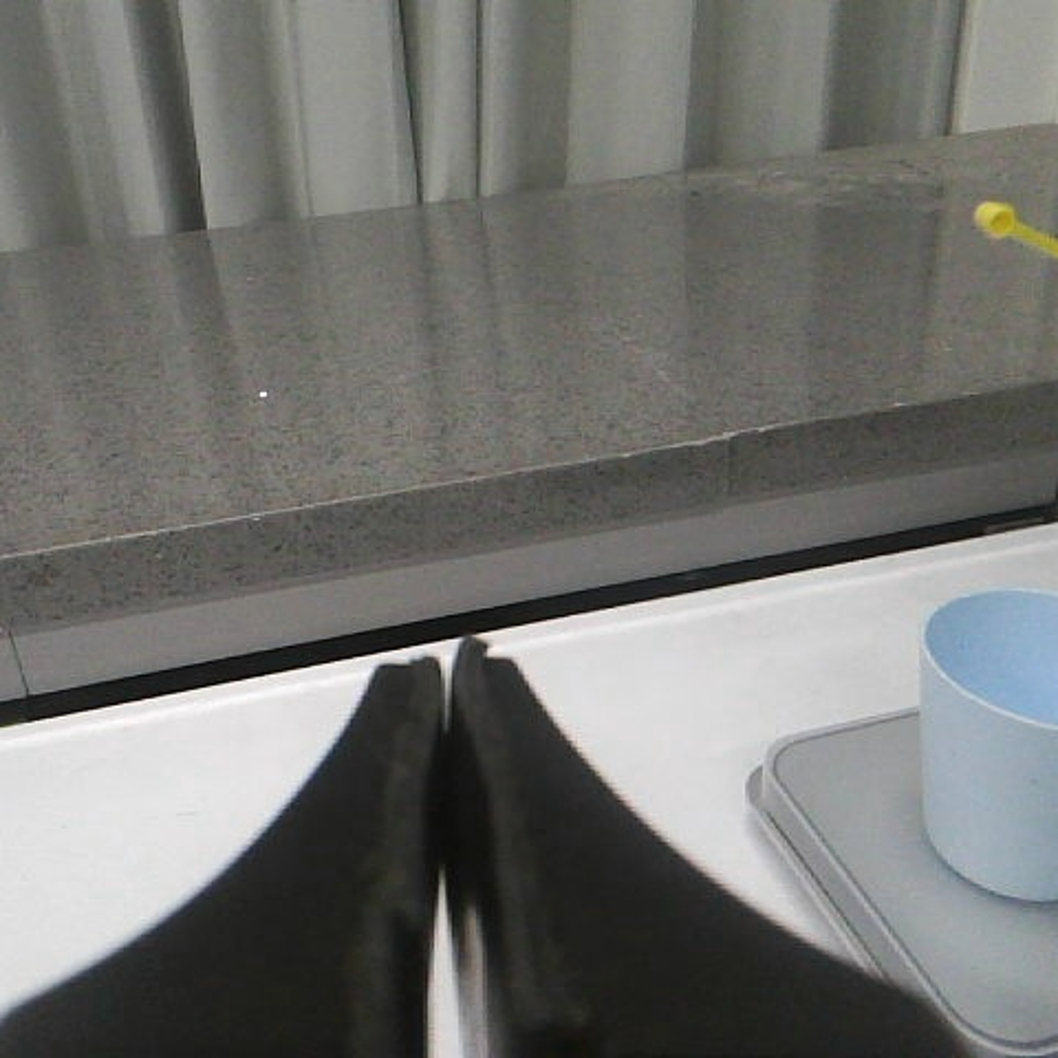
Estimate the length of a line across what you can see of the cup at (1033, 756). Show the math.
Actual size ≈ 10.1 cm
Endpoints: (1033, 591), (1033, 900)
Apparent size = 900 − 591 = 309 px
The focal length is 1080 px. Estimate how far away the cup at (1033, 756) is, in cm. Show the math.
Distance = focal length × actual size / apparent size = 1080 × 10.1 / 309 = 35.3 cm
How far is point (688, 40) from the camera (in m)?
1.109
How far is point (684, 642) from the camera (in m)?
0.566
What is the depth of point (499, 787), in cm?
9.0
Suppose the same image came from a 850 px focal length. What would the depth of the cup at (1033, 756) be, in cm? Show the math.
Distance = focal length × actual size / apparent size = 850 × 10.1 / 309 = 27.8 cm
